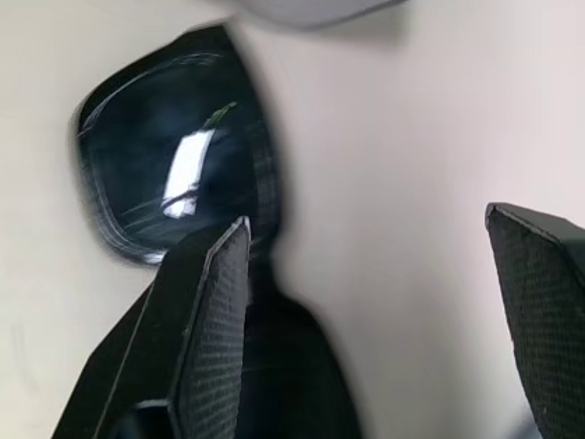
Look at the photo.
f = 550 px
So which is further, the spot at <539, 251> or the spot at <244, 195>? It's the spot at <244, 195>.
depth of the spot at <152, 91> Depth: 0.144 m.
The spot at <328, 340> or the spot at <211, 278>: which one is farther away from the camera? The spot at <328, 340> is further away.
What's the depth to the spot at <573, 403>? Estimated at 0.071 m.
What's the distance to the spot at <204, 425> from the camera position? That's 0.069 m.
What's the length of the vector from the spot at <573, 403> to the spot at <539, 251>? Approximately 0.021 m.
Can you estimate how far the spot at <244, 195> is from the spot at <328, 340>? The distance is about 0.045 m.
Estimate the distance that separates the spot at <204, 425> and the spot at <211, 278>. Just about 0.019 m.
